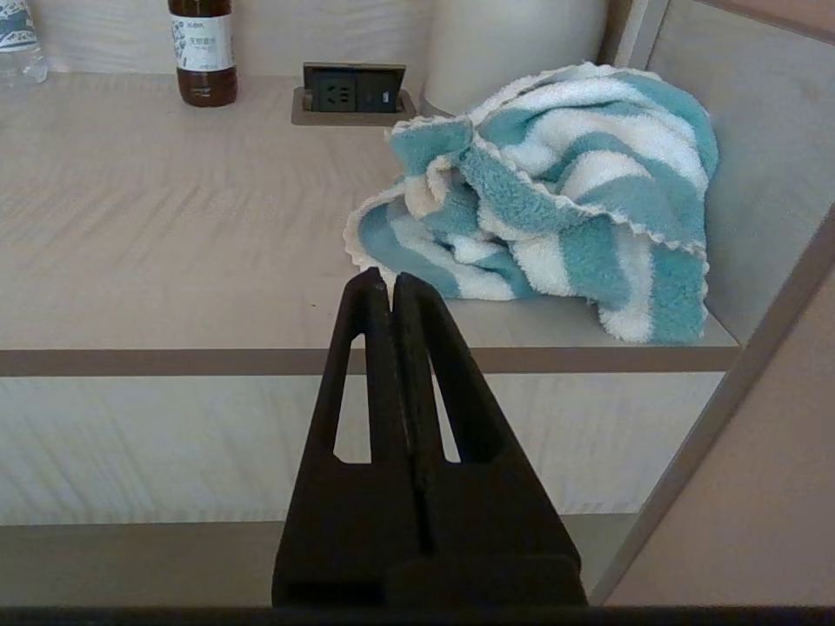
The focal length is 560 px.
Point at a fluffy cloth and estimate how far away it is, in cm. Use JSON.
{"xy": [543, 203], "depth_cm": 27.4}
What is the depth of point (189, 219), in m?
0.43
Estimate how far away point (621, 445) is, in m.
0.37
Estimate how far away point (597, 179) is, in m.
0.28
